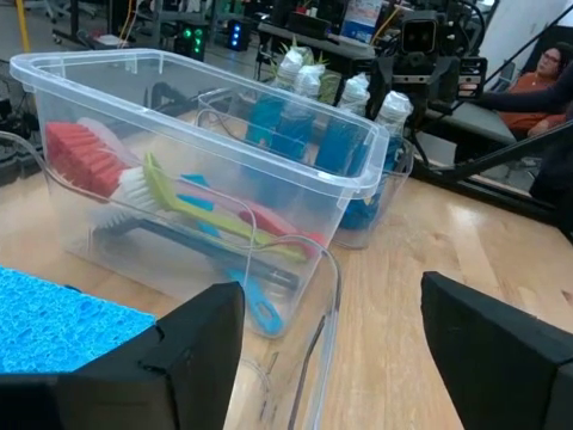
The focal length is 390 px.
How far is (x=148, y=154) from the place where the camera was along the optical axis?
0.252 meters

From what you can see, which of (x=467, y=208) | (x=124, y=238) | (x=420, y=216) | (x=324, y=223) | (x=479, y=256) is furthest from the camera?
(x=467, y=208)

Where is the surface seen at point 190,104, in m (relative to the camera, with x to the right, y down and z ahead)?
(-0.103, -0.119, 0.418)

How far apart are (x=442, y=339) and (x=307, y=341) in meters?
0.234

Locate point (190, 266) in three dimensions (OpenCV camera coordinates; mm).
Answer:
(-73, 40, 296)

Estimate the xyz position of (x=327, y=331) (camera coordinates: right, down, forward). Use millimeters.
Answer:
(35, 97, 322)

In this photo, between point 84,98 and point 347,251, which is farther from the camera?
point 347,251

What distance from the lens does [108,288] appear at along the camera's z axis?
0.306 m

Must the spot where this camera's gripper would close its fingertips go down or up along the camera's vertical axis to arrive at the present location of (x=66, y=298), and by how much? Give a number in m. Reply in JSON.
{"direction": "down", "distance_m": 0.022}

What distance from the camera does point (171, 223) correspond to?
11.11 inches

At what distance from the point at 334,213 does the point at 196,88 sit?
256 millimetres

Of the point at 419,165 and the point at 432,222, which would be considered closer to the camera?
the point at 432,222

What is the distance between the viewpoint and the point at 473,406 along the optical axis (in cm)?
7.9

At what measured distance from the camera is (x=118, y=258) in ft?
1.040

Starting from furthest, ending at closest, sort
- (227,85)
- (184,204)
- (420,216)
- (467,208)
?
1. (467,208)
2. (420,216)
3. (227,85)
4. (184,204)

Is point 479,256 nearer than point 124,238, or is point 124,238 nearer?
point 124,238

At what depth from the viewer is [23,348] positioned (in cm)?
17.9

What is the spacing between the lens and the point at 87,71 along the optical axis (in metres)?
0.318

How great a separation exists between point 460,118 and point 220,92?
2.811ft

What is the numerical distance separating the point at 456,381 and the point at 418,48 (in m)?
0.522

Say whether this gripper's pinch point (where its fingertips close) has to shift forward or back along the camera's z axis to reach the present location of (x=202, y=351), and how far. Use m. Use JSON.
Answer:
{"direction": "back", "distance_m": 0.037}

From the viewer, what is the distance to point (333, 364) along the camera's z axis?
0.297 m

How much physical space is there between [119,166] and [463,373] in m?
0.257

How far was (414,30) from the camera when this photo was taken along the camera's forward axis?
0.506 meters

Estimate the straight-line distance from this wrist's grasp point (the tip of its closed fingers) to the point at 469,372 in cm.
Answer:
4.2

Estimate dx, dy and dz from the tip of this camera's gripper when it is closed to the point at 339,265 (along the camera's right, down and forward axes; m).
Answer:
(0.046, 0.035, 0.308)

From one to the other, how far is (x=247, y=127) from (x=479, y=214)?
460 millimetres
